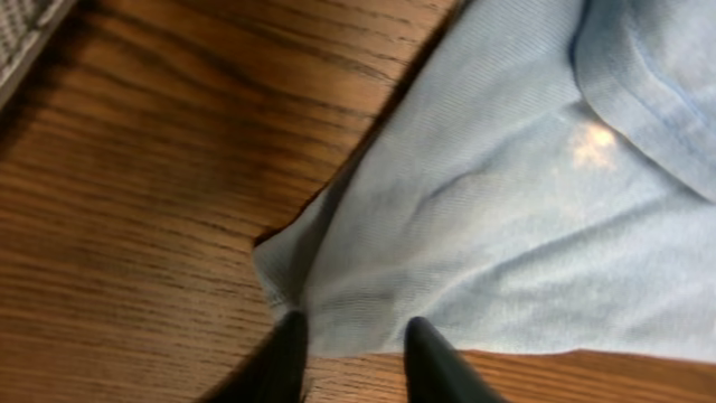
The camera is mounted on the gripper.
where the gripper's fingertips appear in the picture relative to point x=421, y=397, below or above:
above
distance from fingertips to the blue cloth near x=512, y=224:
6cm
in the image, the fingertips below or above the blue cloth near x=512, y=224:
below
